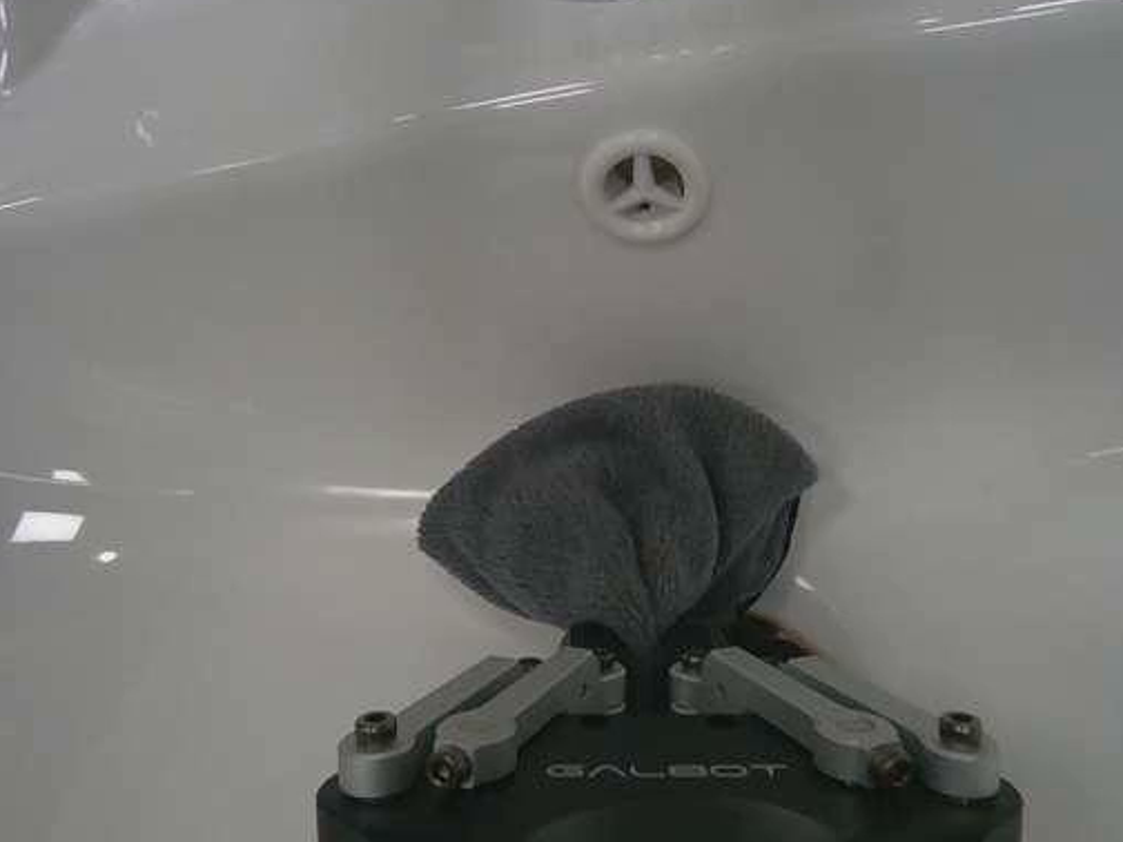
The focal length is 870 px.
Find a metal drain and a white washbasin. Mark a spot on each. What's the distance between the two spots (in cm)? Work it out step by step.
Metal drain: pixel (640, 181), depth ≈ 19.7 cm
White washbasin: pixel (259, 252), depth ≈ 22.3 cm
Offset in the image plane ≈ 9.7 cm
Depth offset = 22.3 − 19.7 = 2.6 cm
Total distance = √(offset in the image plane² + depth offset²) = √(9.7² + 2.6²) = 10.0 cm
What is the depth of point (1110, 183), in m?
0.18
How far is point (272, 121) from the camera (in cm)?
21.6
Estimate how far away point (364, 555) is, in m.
0.26
